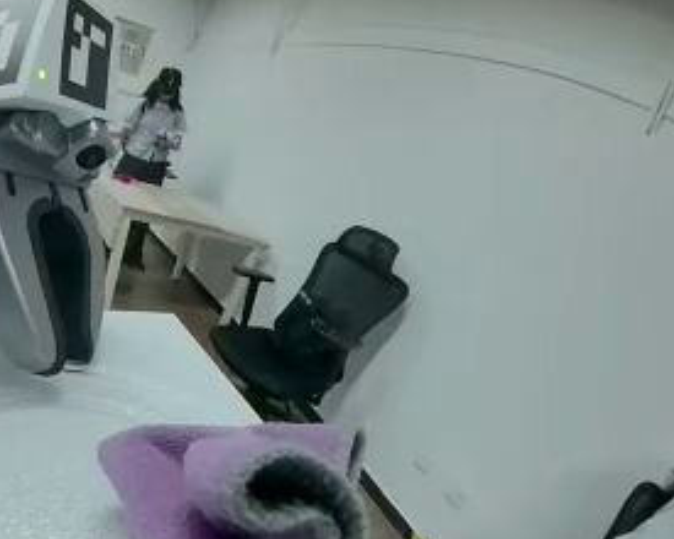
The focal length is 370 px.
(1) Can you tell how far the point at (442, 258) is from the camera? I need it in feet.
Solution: 6.0 ft
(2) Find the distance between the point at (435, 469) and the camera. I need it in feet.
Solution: 5.2 ft
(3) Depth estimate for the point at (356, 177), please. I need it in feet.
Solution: 7.4 ft
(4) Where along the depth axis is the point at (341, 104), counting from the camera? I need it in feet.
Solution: 8.0 ft
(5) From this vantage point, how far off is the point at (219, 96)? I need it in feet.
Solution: 11.2 ft
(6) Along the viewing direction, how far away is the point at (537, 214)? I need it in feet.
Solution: 5.3 ft
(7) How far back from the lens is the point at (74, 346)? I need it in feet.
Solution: 0.6 ft
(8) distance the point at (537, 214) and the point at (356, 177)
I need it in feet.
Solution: 3.3 ft
